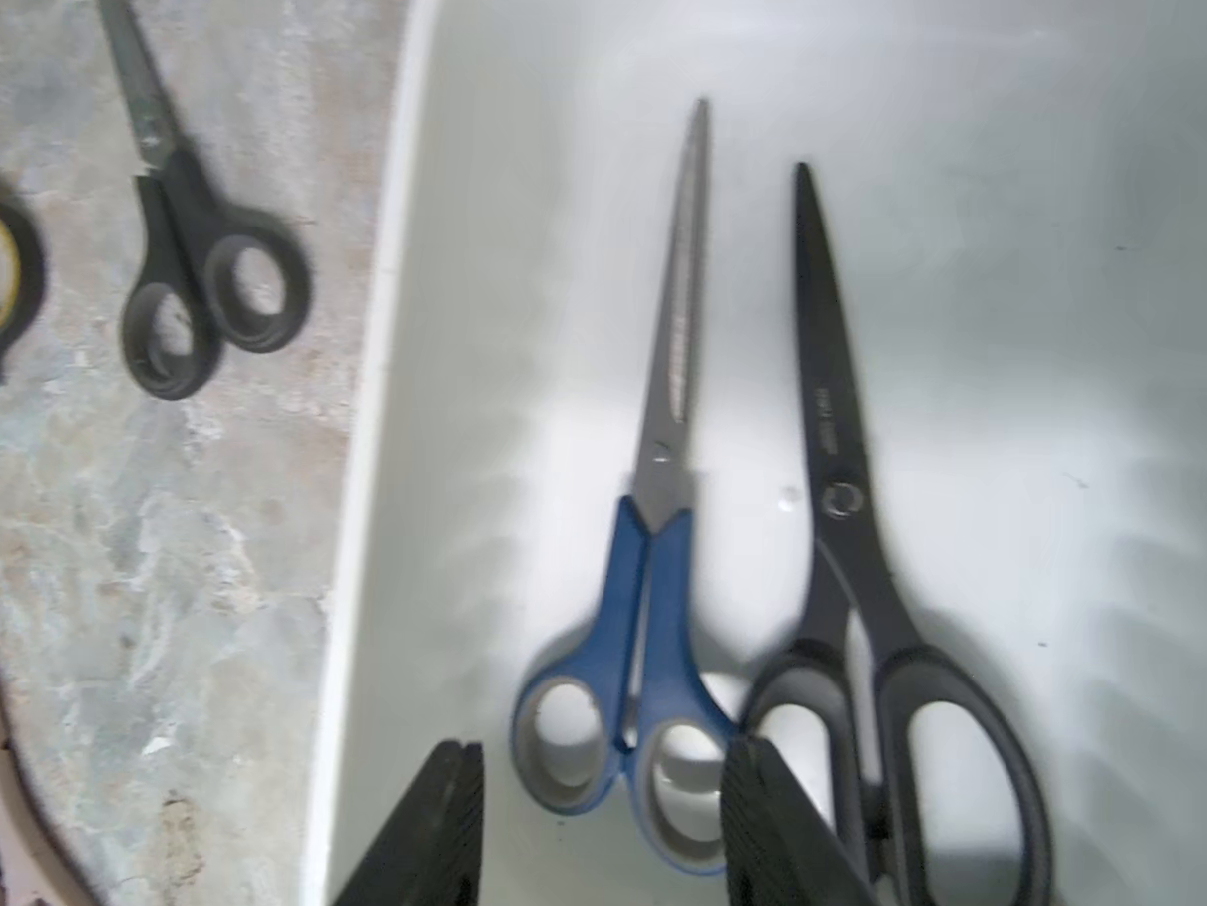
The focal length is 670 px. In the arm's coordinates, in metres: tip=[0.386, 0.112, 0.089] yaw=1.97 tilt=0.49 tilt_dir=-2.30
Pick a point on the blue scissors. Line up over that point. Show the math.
Blue scissors: at (648, 564)
Where the gripper would land: (655, 604)
Offset right in the image ~ -0.002 m
Offset up in the image ~ 0.008 m
Image right, in the arm's axes = (cos(yaw), sin(yaw)) = (cos(1.97), sin(1.97)) = (-0.389, 0.921)
Image up, in the arm's axes = (-sin(yaw), cos(yaw)) = (-0.921, -0.389)
Move = offset right * image right + offset up * image up = -0.002 * (-0.389, 0.921) + 0.008 * (-0.921, -0.389) = (-0.007, -0.005) m
Goal = tip + move = (0.386, 0.112) + (-0.007, -0.005) = (0.379, 0.107) m
Length of the move = sqrt((-0.007)**2 + (-0.005)**2) = 0.009 m
Lined up to begin with (within 0.02 m)? 0.009 < 0.02, so yes
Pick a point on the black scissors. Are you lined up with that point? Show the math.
Black scissors: at (203, 235)
Where the gripper would land: (655, 604)
Offset right in the image ~ -0.140 m
Offset up in the image ~ 0.092 m
Image right, in the arm's axes = (cos(yaw), sin(yaw)) = (cos(1.97), sin(1.97)) = (-0.389, 0.921)
Image up, in the arm's axes = (-sin(yaw), cos(yaw)) = (-0.921, -0.389)
Move = offset right * image right + offset up * image up = -0.140 * (-0.389, 0.921) + 0.092 * (-0.921, -0.389) = (-0.030, -0.165) m
Goal = tip + move = (0.386, 0.112) + (-0.030, -0.165) = (0.356, -0.053) m
Length of the move = sqrt((-0.030)**2 + (-0.165)**2) = 0.168 m
Lined up (within 0.02 m)? 0.168 >= 0.02, so no
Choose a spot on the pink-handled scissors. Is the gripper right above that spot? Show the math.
Pink-handled scissors: at (17, 896)
Where the gripper would land: (655, 604)
Offset right in the image ~ -0.216 m
Offset up in the image ~ -0.114 m
Image right, in the arm's axes = (cos(yaw), sin(yaw)) = (cos(1.97), sin(1.97)) = (-0.389, 0.921)
Image up, in the arm's axes = (-sin(yaw), cos(yaw)) = (-0.921, -0.389)
Move = offset right * image right + offset up * image up = -0.216 * (-0.389, 0.921) + (-0.114) * (-0.921, -0.389) = (0.189, -0.155) m
Goal = tip + move = (0.386, 0.112) + (0.189, -0.155) = (0.575, -0.043) m
Length of the move = sqrt(0.189**2 + (-0.155)**2) = 0.244 m
Lined up (within 0.02 m)? 0.244 >= 0.02, so no
